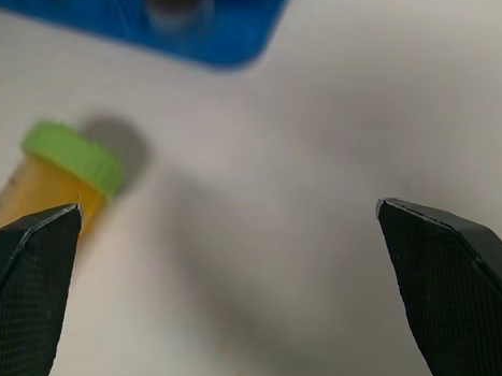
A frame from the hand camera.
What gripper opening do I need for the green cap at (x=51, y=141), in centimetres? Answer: 1.2 centimetres
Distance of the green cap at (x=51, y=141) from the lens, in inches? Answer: 5.4 inches
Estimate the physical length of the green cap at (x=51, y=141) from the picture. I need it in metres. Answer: 0.035 metres
